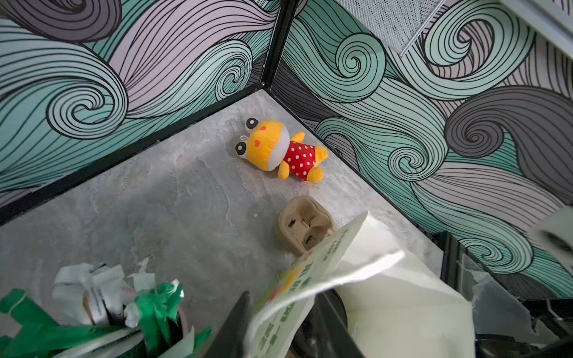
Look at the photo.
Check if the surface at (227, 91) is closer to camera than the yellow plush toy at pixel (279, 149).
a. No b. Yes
a. No

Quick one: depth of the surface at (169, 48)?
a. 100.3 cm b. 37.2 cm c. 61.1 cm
b. 37.2 cm

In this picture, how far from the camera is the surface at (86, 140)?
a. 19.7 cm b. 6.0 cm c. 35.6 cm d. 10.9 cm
c. 35.6 cm

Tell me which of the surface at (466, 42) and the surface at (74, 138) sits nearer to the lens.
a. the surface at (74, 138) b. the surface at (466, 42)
a. the surface at (74, 138)

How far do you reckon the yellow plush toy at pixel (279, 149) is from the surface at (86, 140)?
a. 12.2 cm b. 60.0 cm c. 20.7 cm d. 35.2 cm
d. 35.2 cm

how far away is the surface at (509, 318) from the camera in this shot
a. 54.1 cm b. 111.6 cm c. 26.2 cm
a. 54.1 cm

